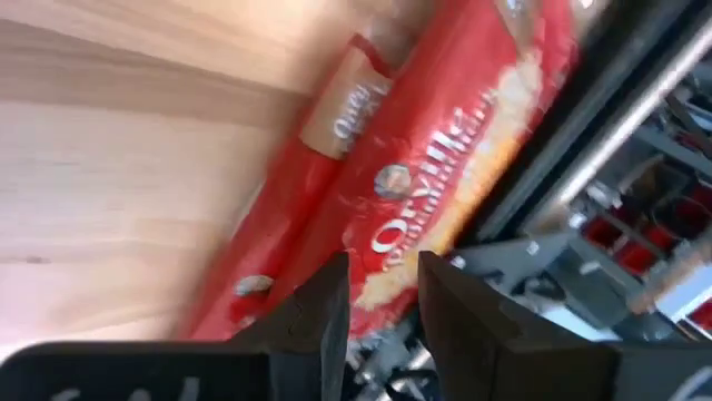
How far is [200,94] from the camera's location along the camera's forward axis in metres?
0.093

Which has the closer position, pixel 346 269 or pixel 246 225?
pixel 346 269

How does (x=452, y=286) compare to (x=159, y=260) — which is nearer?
(x=452, y=286)

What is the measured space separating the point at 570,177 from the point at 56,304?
259 mm

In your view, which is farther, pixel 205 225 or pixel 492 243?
pixel 492 243

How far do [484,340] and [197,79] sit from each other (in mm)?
88

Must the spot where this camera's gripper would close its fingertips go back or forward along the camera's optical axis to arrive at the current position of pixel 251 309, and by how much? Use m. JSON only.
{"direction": "forward", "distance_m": 0.023}

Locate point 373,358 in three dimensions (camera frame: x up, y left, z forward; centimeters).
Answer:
(-10.1, -1.2, 23.3)

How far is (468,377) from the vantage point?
70 mm

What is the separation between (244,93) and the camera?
9.9 centimetres

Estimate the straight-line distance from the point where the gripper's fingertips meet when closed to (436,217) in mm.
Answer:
45

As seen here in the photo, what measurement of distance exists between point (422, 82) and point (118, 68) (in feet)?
0.256

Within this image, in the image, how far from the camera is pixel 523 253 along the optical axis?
9.95 inches

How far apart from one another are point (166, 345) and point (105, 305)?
4.31 inches

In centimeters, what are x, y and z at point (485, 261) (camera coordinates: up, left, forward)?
(-3.5, -7.9, 21.7)

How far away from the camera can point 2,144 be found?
0.077 m

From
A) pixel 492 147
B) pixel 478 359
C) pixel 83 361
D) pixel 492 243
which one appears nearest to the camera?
pixel 83 361

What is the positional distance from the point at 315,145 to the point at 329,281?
0.046 meters

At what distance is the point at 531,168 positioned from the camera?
0.193 meters

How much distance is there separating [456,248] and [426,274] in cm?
10.6

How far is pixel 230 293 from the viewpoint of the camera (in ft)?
0.408

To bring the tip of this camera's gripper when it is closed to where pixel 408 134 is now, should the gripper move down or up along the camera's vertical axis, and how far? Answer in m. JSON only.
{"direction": "up", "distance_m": 0.039}

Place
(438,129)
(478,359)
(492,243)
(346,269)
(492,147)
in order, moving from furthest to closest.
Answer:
(492,243) → (492,147) → (438,129) → (346,269) → (478,359)

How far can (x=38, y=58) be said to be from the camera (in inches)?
2.82

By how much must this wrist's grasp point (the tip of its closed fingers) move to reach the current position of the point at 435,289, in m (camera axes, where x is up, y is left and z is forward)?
(-0.002, -0.009, -0.023)

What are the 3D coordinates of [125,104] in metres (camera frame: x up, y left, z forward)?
(0.024, 0.055, 0.085)

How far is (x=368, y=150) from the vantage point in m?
0.112
